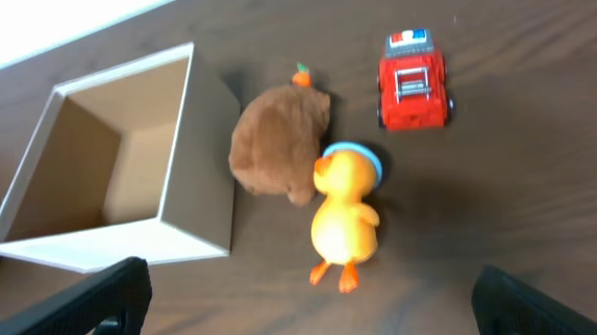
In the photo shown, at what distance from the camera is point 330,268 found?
29.1cm

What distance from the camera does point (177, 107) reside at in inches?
16.08

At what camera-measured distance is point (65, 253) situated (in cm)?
30.7

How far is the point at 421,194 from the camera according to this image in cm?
29.3

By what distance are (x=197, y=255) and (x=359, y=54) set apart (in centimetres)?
28.1

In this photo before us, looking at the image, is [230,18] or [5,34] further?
[5,34]

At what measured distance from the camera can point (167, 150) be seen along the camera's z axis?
0.420 m

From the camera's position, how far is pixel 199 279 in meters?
0.330

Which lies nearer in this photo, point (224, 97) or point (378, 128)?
point (378, 128)

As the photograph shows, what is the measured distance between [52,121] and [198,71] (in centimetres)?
17.9

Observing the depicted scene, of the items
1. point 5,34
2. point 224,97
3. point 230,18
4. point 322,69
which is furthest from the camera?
point 5,34

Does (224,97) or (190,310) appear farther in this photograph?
(224,97)

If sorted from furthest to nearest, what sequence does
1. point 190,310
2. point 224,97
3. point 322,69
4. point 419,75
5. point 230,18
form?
point 230,18
point 322,69
point 224,97
point 190,310
point 419,75

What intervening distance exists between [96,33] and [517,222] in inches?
27.90

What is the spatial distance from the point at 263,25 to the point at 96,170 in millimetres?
286

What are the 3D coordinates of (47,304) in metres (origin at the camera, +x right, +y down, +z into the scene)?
(-0.049, 0.027, 0.067)

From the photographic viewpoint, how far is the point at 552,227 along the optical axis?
0.249m

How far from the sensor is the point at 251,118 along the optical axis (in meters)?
0.286

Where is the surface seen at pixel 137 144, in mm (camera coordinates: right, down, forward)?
(-210, -31, 443)

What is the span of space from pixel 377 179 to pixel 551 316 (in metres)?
0.228

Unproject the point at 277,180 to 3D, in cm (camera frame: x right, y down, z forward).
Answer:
(-1.8, 1.1, 29.0)

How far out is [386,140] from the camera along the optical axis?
327 mm

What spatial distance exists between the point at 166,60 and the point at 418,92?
245mm
